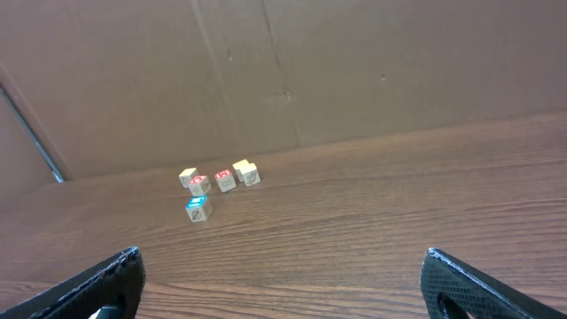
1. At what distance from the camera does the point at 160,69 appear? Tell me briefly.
About 0.657 m from the camera.
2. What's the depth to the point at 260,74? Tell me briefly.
Depth: 0.602 m.
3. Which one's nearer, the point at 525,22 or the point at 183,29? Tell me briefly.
That's the point at 525,22.
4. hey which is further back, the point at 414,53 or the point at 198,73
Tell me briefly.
The point at 198,73 is more distant.
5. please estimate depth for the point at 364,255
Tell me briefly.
Estimated at 0.329 m.
